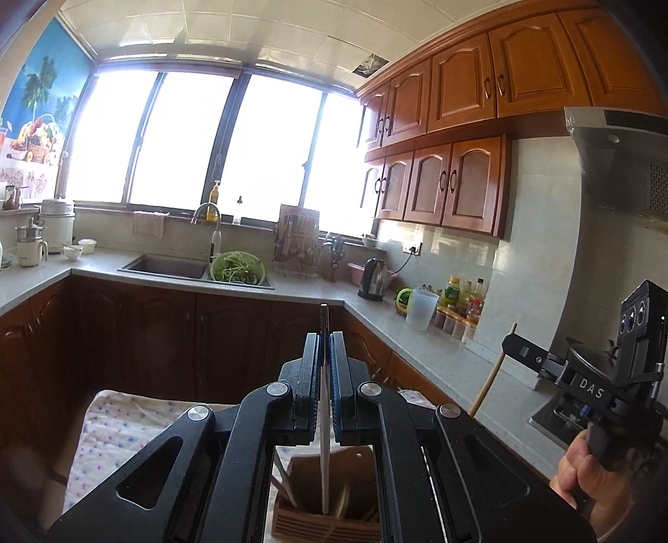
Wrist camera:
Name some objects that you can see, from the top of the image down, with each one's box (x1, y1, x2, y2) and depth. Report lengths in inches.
- yellow soap bottle: [206, 180, 220, 222], 58.7 in
- green vegetable basket: [210, 251, 266, 285], 53.7 in
- stainless steel sink: [119, 255, 274, 290], 51.5 in
- electric kettle: [358, 258, 388, 301], 55.0 in
- clear plastic pitcher: [406, 289, 439, 331], 41.0 in
- spice jar: [434, 306, 447, 329], 43.4 in
- spice jar: [443, 309, 458, 335], 41.0 in
- spice jar: [452, 315, 466, 340], 39.0 in
- spice jar: [462, 321, 477, 342], 36.5 in

